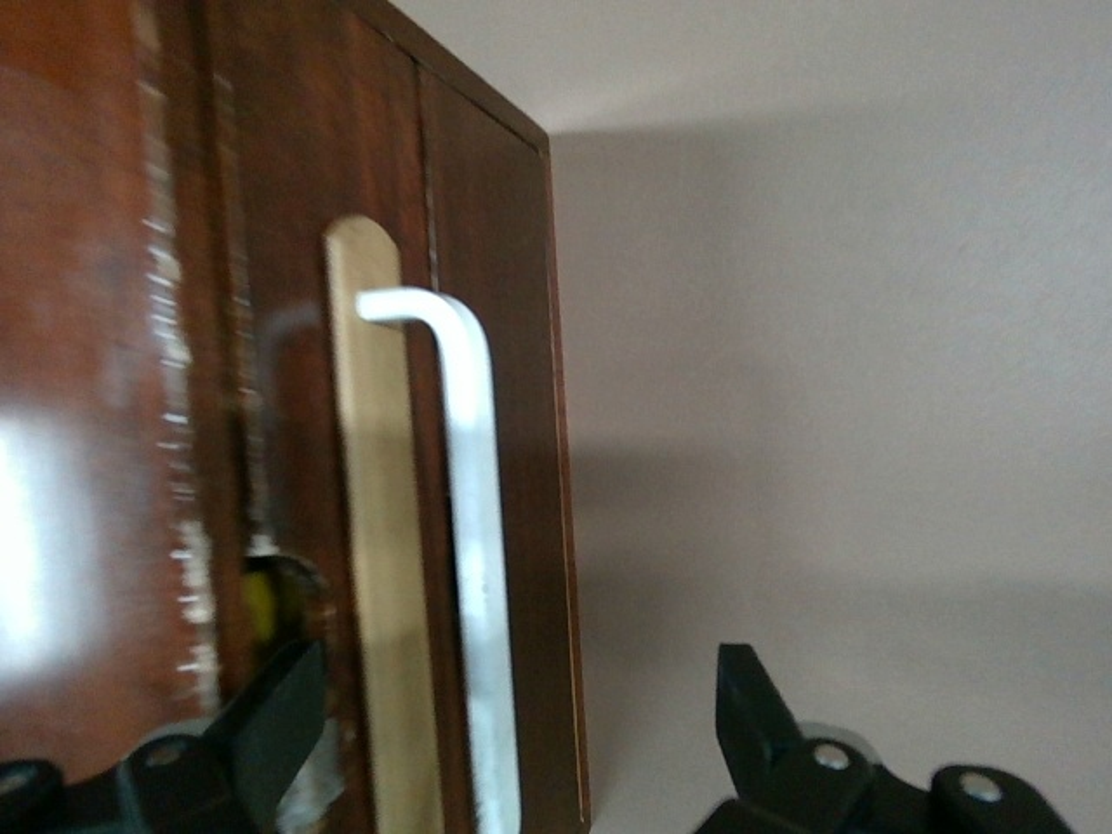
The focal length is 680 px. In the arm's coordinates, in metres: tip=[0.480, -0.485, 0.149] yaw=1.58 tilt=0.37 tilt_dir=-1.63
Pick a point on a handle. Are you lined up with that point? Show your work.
Handle: at (461, 339)
Where the gripper would land: (667, 535)
Gap right in the picture ≈ -0.016 m
Gap up in the picture ≈ 0.083 m
Picture right, in the arm's axes = (cos(yaw), sin(yaw)) = (cos(1.58), sin(1.58)) = (-0.009, 1.000)
Picture up, in the arm's axes = (-sin(yaw), cos(yaw)) = (-1.000, -0.009)
Move = gap right × picture right + gap up × picture up = -0.016 × (-0.009, 1.000) + 0.083 × (-1.000, -0.009) = (-0.083, -0.017) m
Target = tip + move = (0.480, -0.485) + (-0.083, -0.017) = (0.397, -0.502) m
Distance to move = √((-0.083)² + (-0.017)²) = 0.085 m
Lined up (within 0.02 m)? 0.085 ≥ 0.02, so no
